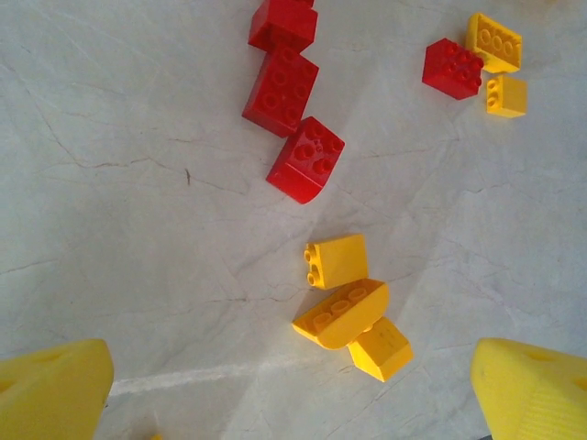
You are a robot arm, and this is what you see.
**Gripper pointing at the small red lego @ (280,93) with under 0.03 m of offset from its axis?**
no

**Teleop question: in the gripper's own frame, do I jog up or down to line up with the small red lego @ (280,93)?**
It's up in the gripper's frame.

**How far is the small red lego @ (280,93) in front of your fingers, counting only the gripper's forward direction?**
16.3 cm ahead.

